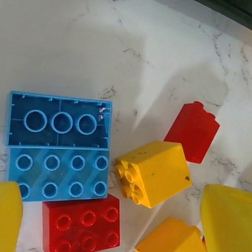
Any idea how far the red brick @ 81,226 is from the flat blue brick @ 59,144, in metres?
around 0.053 metres
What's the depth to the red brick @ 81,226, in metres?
around 0.178 metres
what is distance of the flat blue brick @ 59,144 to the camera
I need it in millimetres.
around 173 millimetres
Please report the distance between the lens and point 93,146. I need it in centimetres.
around 18.0 centimetres
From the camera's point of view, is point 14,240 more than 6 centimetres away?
yep
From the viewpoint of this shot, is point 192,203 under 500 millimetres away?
yep
